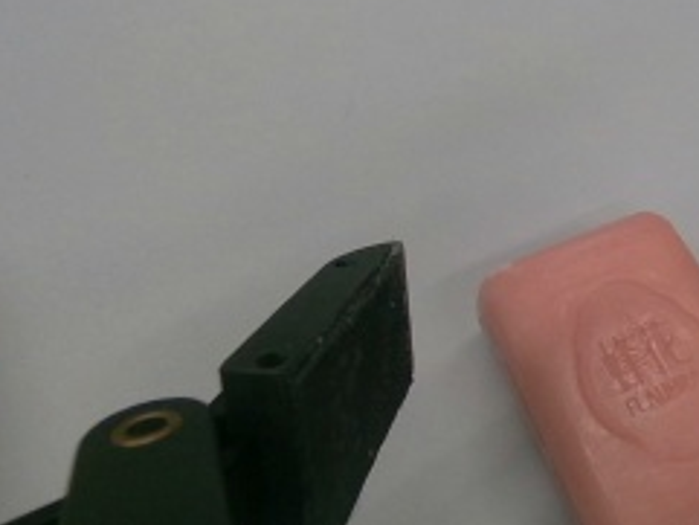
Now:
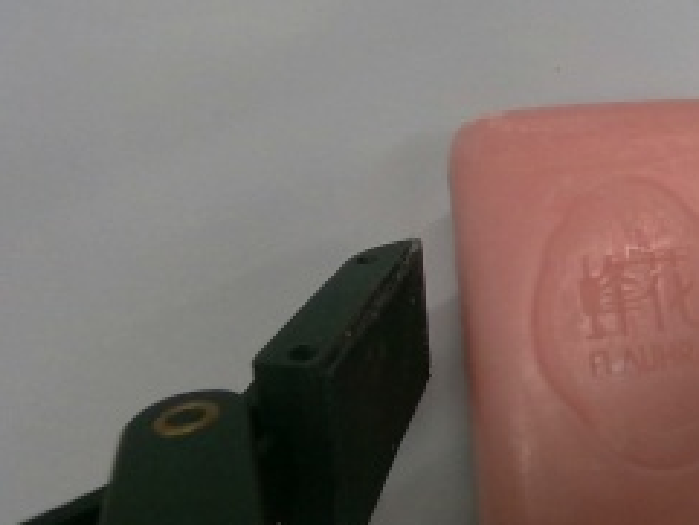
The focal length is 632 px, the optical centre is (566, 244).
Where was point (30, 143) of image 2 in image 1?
[214, 244]
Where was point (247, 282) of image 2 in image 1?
hidden
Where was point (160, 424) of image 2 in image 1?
on the gripper
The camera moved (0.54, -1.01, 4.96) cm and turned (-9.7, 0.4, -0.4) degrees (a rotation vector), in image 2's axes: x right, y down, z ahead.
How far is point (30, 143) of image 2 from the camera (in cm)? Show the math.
In image 1: (214, 244)
Lens distortion: small
With the camera's turn undone = (214, 244) rotated by (9.7, -0.4, 0.4) degrees = (203, 133)
Disparity in x = 203 - 30 = 173 px
Pixels from centre = 203 - 566 = -363 px
Depth = (focal length * move right - pixels from centre * move ahead) / disparity = (632 * 0.54 - (-363) * 4.96) / 173 = (341.28 - (-1800.48)) / 173 = 2141.76 / 173 = 12.4 cm
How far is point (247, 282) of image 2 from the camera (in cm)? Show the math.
In image 1: hidden, so can't triangulate
Depth by eye: about 11.6 cm
